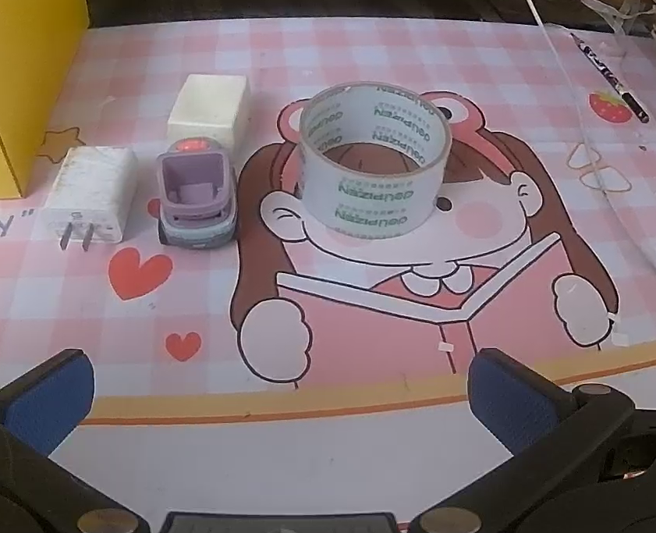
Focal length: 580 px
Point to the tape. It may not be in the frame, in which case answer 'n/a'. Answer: (x=375, y=157)
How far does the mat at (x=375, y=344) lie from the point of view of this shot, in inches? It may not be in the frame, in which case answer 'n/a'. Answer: 10.7
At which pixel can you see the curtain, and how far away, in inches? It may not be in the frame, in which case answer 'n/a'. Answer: n/a
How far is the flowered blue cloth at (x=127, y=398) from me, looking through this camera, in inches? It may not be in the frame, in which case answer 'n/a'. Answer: n/a
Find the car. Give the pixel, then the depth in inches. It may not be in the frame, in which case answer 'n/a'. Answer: (x=194, y=200), 11.1 in
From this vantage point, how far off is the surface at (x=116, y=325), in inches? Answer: 10.5
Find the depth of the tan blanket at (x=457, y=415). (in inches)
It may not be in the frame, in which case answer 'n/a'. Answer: n/a
